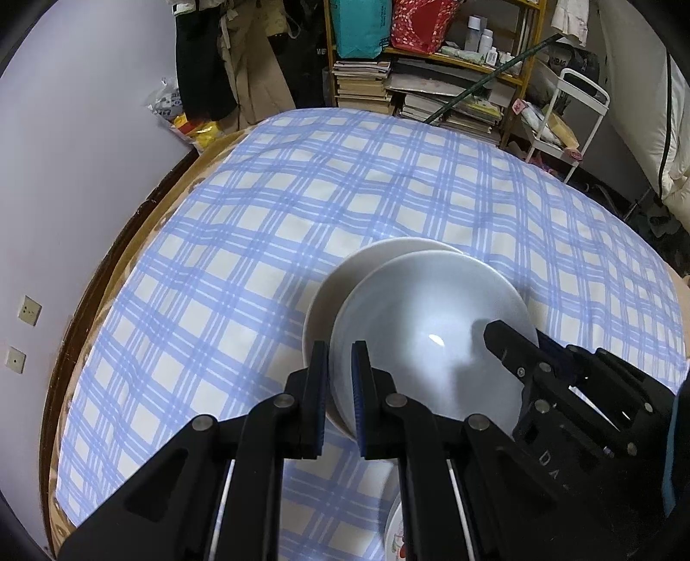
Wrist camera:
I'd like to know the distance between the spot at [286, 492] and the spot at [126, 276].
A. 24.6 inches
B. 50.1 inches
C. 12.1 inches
C
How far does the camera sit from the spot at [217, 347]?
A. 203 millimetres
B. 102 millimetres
A
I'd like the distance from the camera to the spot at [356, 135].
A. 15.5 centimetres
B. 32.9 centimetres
B
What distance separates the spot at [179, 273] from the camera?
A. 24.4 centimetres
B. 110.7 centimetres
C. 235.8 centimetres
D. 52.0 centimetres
A
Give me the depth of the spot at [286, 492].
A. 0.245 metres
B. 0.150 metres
B
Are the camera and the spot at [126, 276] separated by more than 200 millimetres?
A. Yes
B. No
A
